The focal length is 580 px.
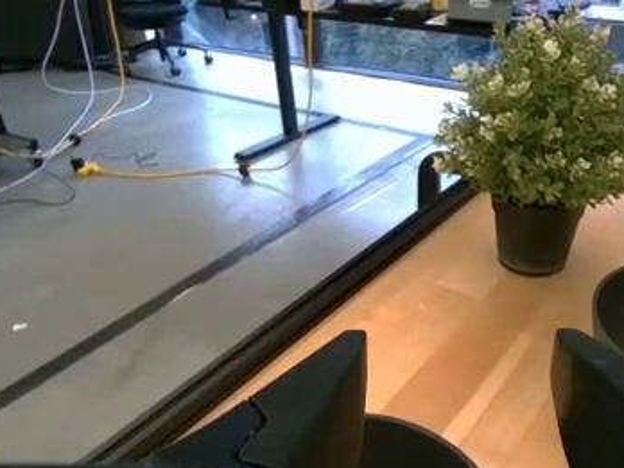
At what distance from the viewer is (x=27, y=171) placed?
125.96 inches

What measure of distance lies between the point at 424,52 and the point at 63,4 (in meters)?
2.398

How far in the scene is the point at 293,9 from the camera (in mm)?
2414

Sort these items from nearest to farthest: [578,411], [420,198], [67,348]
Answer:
[578,411], [420,198], [67,348]

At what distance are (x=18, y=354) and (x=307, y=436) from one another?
82.38 inches

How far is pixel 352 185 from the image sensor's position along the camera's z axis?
8.943 ft

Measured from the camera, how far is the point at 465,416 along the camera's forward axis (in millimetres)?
395

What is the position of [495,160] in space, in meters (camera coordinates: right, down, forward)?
(0.148, -0.059, 0.451)

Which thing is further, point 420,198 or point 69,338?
point 69,338

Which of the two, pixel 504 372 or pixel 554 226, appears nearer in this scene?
pixel 504 372

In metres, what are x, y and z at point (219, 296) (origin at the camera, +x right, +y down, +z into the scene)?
(-0.306, 0.218, 2.072)

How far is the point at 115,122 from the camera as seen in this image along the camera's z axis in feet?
12.286

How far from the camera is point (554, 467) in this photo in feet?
1.144

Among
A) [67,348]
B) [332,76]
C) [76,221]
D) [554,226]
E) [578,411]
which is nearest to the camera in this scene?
[578,411]

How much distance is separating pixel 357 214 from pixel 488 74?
2.015 m

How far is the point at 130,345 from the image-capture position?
189.5cm

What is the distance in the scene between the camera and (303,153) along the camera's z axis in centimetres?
311.6

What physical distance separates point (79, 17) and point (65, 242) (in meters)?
2.288

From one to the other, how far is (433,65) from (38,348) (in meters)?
2.651

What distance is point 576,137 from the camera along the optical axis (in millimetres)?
420

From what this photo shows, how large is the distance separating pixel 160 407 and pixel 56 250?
2.238 meters

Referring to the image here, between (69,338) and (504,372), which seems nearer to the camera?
(504,372)

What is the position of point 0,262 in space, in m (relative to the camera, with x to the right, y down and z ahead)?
(-1.170, 0.114, 2.435)
